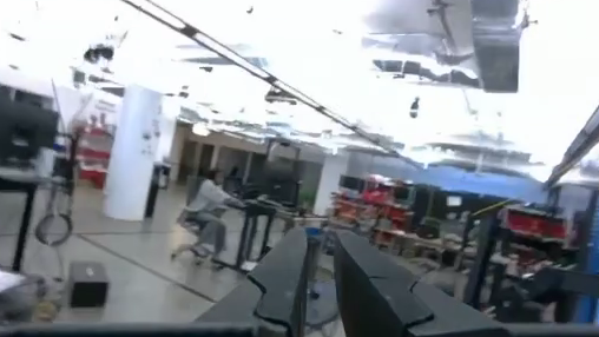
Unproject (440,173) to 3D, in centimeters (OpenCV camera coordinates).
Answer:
(187.2, 7.2, 513.8)

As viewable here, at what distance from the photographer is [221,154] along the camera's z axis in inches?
214.98

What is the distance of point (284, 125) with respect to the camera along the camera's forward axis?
5.246 meters

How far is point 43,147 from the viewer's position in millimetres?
2739

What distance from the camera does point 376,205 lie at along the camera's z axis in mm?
5281

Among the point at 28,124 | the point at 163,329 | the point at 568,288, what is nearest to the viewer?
the point at 163,329

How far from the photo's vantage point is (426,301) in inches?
2.59

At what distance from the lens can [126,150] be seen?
197.41 inches

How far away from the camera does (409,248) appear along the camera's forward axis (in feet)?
17.062

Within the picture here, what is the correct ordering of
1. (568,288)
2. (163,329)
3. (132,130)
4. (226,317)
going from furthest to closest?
(132,130) > (568,288) > (226,317) > (163,329)

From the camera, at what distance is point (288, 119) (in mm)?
5201

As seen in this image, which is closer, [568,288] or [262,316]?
[262,316]

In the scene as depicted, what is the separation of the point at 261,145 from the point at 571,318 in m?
4.796

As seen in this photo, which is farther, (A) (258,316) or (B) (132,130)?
(B) (132,130)

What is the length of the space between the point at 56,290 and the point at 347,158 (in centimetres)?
371.3

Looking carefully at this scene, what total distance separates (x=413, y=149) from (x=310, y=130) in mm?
1398

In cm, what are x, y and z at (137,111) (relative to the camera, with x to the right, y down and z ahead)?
(-215.9, -76.1, 501.8)

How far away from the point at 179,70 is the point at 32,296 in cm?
323.6

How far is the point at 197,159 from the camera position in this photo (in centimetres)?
551.5

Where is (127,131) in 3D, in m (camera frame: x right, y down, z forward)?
(-2.280, -0.494, 4.997)

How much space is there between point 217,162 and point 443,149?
310.5cm

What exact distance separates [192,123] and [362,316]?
222.57 inches

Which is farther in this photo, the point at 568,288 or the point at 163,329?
the point at 568,288
